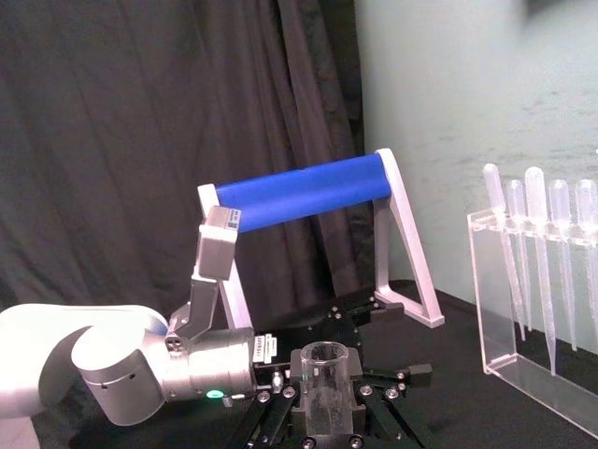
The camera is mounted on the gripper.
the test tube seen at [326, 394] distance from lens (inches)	5.6
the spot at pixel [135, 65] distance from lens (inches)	42.3
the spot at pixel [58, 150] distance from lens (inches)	43.1
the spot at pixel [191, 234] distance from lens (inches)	45.0
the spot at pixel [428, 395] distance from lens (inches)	16.3
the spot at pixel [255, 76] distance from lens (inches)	40.8
